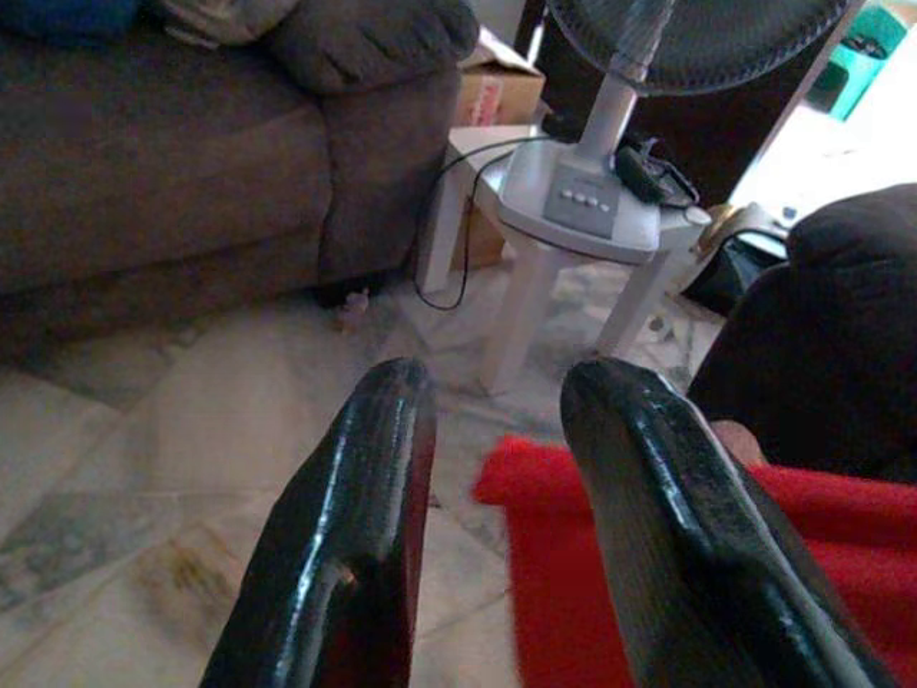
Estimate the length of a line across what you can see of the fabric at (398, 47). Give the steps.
Actual size ≈ 27.8 cm
Endpoints: (267, 47), (473, 47)
Size in pixels = 473 - 267 = 206 px
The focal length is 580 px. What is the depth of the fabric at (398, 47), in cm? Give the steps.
Depth = focal length × actual size / size in pixels = 580 × 27.8 / 206 = 78.3 cm
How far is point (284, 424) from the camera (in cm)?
88.1
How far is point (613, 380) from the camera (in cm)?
8.4
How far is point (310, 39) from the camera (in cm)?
71.7
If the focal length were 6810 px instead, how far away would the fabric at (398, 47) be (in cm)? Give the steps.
Depth = focal length × actual size / size in pixels = 6810 × 27.8 / 206 = 919.0 cm
